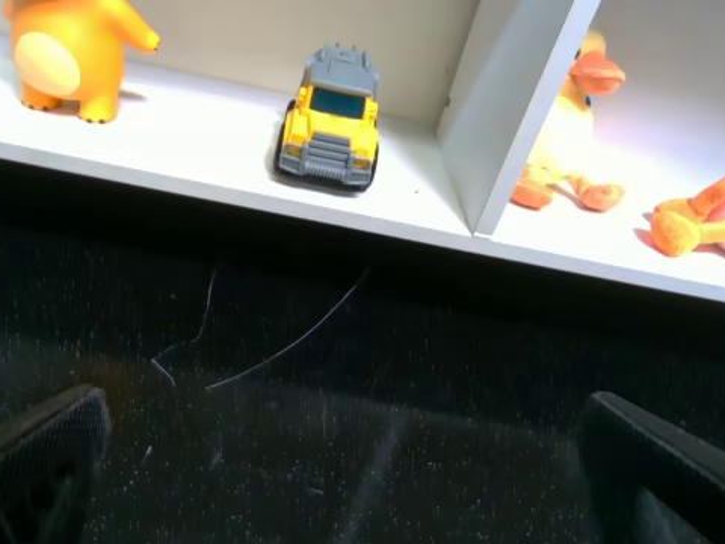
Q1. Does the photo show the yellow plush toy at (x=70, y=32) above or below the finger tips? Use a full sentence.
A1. In the photo, the yellow plush toy at (x=70, y=32) is above the finger tips.

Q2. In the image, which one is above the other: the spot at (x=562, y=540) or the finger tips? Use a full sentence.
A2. The finger tips appear above the spot at (x=562, y=540) in the image.

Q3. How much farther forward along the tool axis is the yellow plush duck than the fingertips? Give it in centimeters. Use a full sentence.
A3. Ignoring sideways offset, the yellow plush duck is ahead of the fingertips along the tool axis by 28.7 cm.

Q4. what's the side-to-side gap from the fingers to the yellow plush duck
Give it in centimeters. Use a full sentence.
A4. The left/right displacement of the yellow plush duck relative to the tool tip is 15.8 cm right.

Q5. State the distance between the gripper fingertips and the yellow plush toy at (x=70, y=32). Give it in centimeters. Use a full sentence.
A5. The distance from the fingertips to the yellow plush toy at (x=70, y=32) is 29.6 cm.

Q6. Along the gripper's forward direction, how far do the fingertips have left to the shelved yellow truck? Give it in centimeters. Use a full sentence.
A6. The remaining forward travel before the fingers are even with the shelved yellow truck is 21.2 cm.

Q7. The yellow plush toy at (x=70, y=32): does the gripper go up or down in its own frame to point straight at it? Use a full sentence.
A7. In the gripper's own frame, pointing straight at the yellow plush toy at (x=70, y=32) requires the gripper to move up.

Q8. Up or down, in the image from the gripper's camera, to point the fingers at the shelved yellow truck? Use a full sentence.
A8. For the fingers to point right at the shelved yellow truck, the wrist-cam view says move up.

